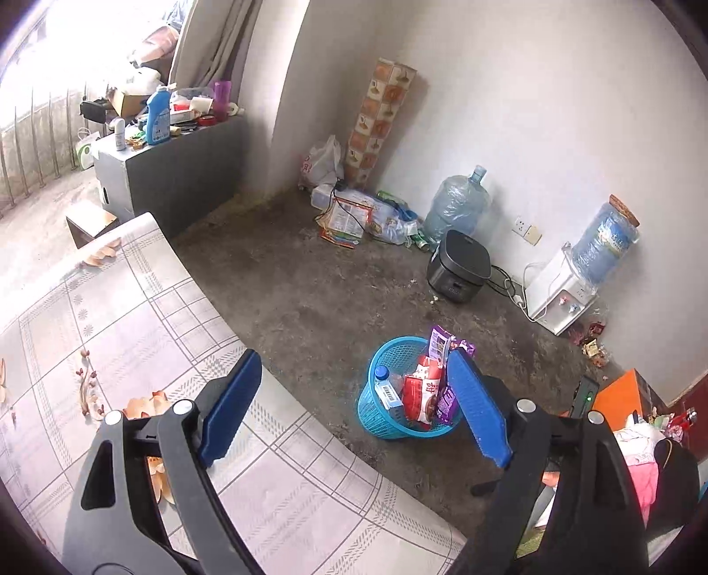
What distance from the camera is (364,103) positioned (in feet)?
3.677

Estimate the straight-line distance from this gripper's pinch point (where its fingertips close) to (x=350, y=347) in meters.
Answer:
0.727

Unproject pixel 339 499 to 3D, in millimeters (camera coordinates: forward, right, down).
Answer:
(169, -13, 176)

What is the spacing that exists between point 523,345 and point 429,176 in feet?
3.326

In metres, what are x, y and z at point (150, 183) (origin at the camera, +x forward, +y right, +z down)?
(0.653, -0.666, -0.319)

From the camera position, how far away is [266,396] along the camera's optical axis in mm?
220

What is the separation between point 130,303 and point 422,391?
572 mm

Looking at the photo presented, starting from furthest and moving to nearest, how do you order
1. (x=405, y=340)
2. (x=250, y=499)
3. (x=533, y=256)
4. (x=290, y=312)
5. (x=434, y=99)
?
(x=533, y=256) > (x=434, y=99) > (x=290, y=312) > (x=405, y=340) > (x=250, y=499)

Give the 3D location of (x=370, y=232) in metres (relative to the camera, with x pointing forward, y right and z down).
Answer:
(1.256, 0.068, -0.230)

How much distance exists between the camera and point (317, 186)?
1269mm

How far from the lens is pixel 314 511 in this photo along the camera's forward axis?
0.511 ft

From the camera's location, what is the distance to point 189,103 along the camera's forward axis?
0.740 meters

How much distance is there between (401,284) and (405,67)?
100.8 cm

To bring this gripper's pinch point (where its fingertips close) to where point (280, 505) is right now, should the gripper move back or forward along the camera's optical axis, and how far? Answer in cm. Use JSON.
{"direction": "forward", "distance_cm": 2.2}

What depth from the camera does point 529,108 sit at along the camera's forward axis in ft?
3.072

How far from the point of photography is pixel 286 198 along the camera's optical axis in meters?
1.295

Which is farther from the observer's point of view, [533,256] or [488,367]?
[533,256]

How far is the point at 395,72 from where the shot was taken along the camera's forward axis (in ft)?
3.109

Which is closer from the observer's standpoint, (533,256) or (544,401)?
(544,401)

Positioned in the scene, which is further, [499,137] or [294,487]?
[499,137]

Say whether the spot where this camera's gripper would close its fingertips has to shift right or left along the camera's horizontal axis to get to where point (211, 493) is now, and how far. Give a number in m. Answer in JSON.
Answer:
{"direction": "left", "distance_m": 0.033}

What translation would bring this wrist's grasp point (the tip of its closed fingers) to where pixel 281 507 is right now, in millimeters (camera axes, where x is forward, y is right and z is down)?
(21, -57, 139)

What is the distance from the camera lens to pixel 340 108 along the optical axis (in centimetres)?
125.4

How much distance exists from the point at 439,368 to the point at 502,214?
3.675 ft

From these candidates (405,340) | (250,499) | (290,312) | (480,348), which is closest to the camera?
(250,499)

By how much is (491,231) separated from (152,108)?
1648 millimetres

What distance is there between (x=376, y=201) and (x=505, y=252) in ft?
2.644
